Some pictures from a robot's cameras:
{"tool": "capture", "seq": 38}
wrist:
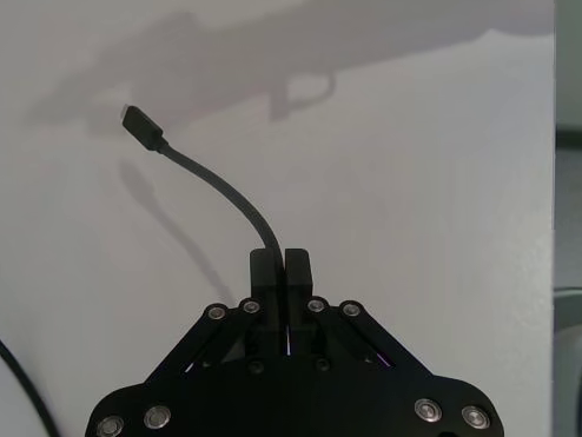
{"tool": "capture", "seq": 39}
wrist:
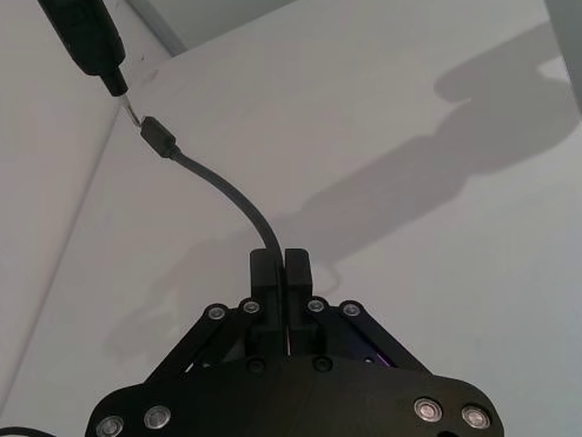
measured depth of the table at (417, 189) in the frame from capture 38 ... 24.6 cm
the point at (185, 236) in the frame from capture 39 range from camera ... 44.7 cm
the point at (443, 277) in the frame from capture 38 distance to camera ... 22.4 cm
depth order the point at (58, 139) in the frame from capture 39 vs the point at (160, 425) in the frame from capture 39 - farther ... the point at (58, 139) in the frame from capture 39
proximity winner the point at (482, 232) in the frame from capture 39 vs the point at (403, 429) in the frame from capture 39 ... the point at (403, 429) in the frame from capture 39
